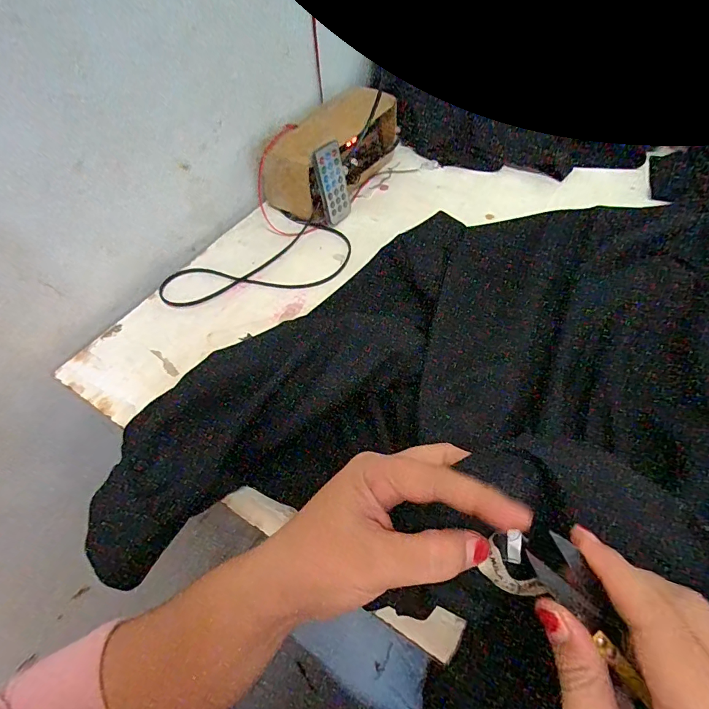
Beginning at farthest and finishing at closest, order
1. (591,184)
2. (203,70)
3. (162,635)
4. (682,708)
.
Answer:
(591,184)
(203,70)
(162,635)
(682,708)

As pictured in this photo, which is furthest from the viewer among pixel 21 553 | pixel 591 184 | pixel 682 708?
pixel 591 184

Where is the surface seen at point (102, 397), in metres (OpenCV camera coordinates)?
(-0.229, 0.039, 0.381)

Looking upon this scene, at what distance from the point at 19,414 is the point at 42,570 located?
202 millimetres

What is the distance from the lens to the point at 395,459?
21.0cm

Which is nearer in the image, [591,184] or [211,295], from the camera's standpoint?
[211,295]

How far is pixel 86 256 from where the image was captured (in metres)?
0.40

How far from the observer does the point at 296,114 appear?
524 millimetres

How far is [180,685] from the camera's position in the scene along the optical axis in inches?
8.30

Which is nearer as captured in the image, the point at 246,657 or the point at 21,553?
the point at 246,657

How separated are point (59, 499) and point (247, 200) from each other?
0.41 m

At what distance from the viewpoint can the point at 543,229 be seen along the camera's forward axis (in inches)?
18.65

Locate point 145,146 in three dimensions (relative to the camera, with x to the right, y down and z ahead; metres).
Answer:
(-0.196, -0.195, 0.396)

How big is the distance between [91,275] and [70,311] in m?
0.04

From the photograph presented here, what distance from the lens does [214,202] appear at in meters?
0.48

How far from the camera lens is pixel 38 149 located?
0.32 meters

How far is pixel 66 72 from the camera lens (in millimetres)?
323

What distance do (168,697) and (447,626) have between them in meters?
0.17

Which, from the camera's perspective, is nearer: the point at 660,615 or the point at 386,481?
the point at 660,615

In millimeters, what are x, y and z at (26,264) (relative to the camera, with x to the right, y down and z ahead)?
(-280, -77, 359)

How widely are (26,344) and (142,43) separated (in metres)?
0.28

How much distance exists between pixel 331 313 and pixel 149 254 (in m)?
0.21

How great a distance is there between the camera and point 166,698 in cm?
21.2
